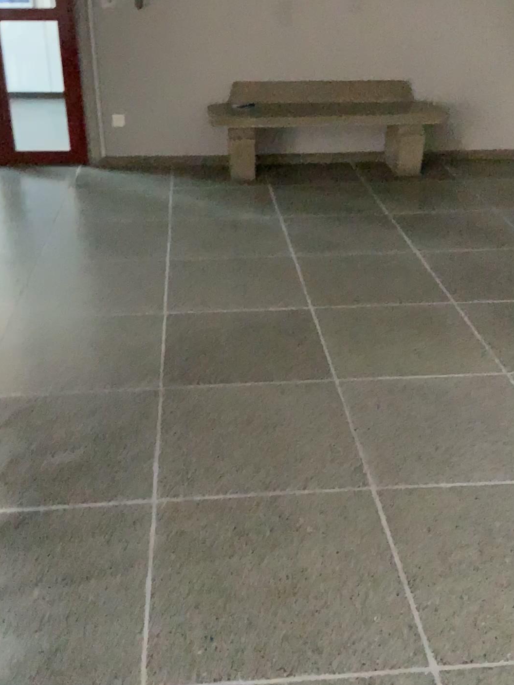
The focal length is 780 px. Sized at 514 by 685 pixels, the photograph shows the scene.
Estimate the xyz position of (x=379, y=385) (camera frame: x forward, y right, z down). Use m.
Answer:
(3.03, 0.48, 0.17)

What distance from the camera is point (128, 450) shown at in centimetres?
263

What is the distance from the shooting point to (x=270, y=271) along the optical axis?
13.2ft

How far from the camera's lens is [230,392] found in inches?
117

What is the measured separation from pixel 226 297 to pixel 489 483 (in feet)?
5.55

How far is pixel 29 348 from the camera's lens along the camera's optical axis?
328 cm

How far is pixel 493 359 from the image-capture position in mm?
3205

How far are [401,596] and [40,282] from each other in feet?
8.33

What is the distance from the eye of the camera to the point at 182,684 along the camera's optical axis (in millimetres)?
1806

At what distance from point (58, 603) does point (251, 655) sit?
0.53 metres

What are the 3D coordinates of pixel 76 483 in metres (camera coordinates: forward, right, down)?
(2.47, -0.57, 0.45)

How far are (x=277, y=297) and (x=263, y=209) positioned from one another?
1.32 m

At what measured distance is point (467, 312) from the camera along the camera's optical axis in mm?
3608

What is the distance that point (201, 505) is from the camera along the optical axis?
2.37 metres

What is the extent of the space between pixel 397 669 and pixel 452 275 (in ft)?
8.28

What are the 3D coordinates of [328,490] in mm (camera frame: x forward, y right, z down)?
(2437, 225, 464)

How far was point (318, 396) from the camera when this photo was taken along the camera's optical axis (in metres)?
2.95

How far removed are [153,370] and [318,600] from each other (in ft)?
4.42
